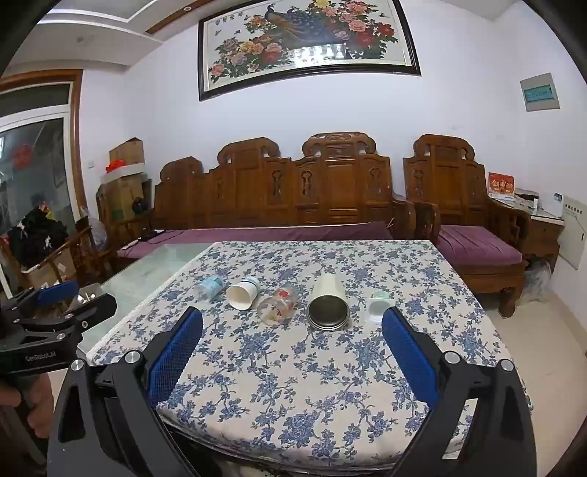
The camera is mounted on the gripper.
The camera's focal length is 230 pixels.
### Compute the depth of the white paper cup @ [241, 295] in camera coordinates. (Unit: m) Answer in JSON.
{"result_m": 0.552}

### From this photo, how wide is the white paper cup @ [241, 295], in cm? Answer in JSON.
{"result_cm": 6.6}

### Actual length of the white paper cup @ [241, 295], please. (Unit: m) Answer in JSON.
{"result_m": 0.095}

